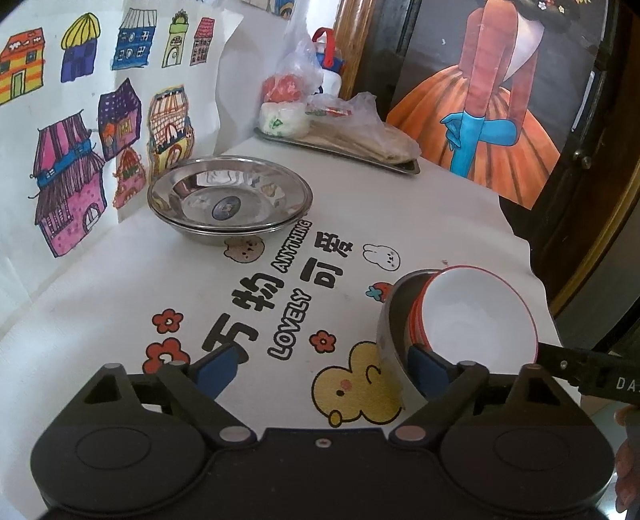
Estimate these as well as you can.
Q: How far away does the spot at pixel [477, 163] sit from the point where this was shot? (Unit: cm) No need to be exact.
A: about 83 cm
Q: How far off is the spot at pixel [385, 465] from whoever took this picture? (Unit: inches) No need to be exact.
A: about 2 in
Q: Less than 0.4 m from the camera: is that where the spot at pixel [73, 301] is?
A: yes
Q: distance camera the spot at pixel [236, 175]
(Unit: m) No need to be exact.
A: about 0.32 m
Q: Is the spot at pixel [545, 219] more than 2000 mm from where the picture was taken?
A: no
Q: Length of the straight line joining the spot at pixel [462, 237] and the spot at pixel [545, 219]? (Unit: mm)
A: about 828 mm
